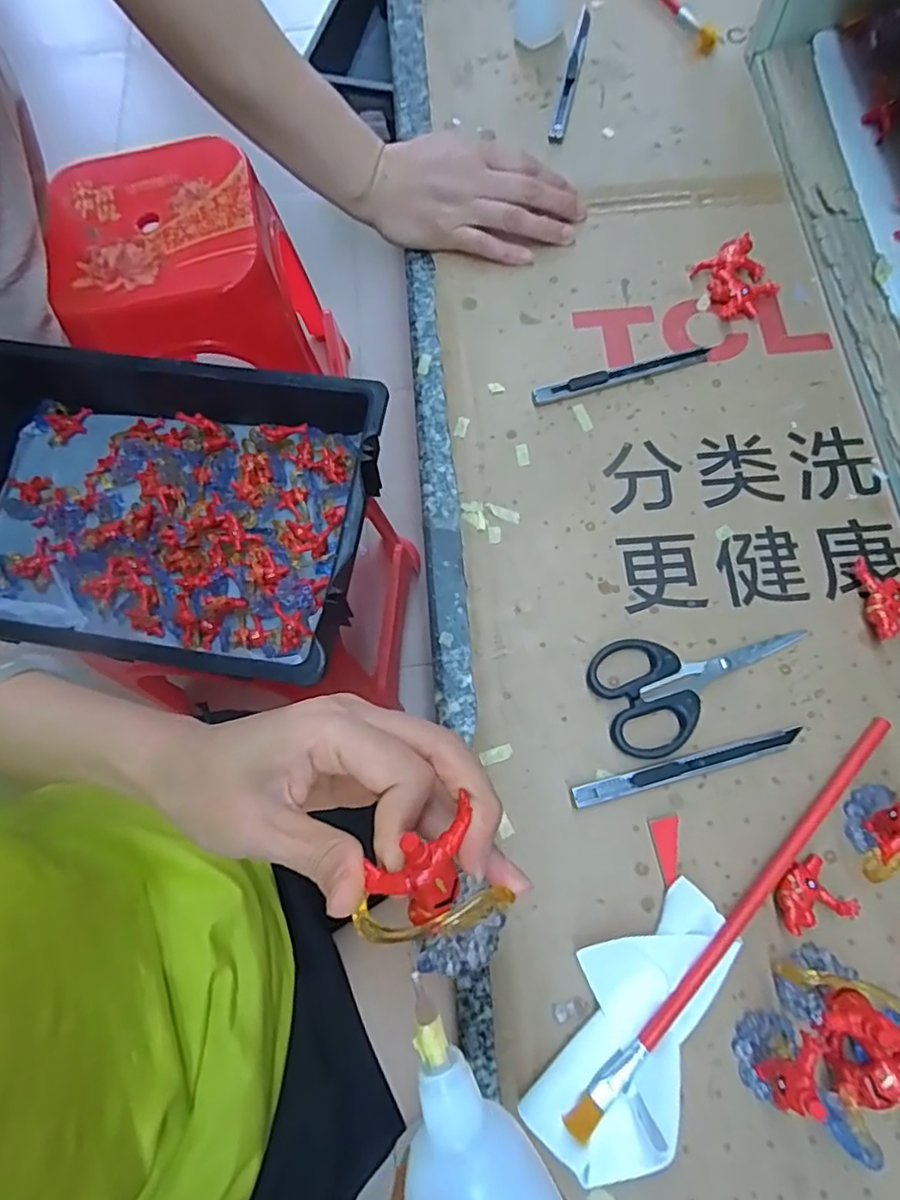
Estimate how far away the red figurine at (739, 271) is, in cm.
42.3
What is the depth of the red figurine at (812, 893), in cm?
30.7
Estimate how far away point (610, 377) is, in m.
0.403
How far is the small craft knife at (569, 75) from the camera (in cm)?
49.7
